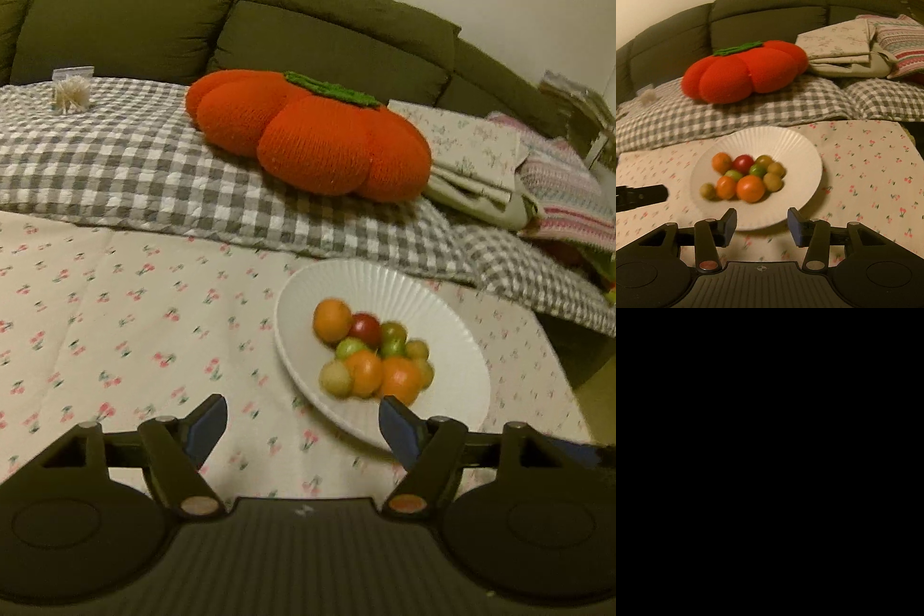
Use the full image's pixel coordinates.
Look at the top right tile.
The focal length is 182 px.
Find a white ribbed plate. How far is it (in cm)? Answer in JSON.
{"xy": [759, 139], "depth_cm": 34.5}
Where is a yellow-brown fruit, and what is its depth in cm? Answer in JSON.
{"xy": [708, 191], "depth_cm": 25.5}
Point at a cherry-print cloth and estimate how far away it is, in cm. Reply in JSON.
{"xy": [872, 170], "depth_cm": 27.5}
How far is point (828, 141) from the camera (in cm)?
34.5
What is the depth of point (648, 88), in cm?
55.9
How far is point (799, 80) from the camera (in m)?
0.47
